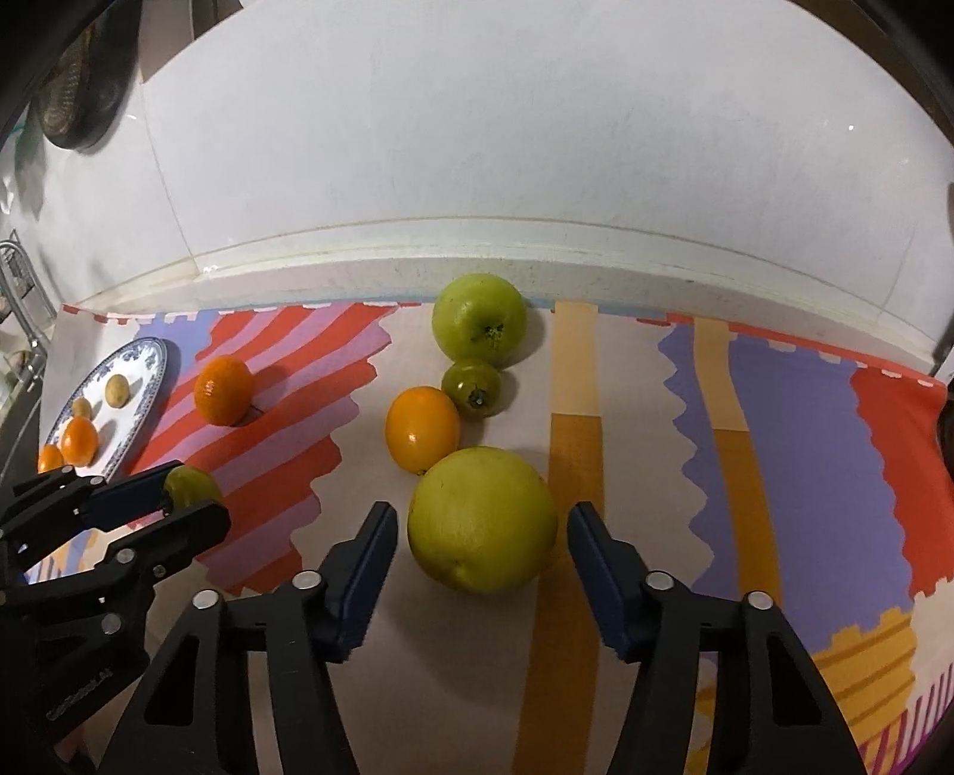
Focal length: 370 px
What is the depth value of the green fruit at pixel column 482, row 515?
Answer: Approx. 0.100 m
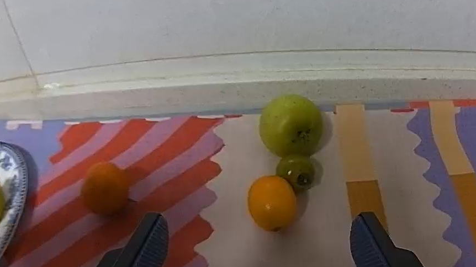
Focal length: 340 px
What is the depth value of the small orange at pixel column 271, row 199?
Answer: Approx. 0.213 m
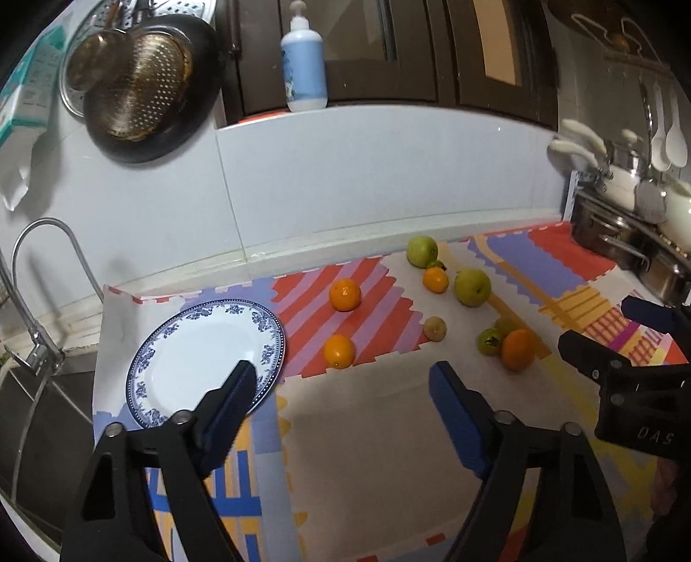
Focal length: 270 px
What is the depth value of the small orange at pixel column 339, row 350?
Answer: Approx. 0.257 m
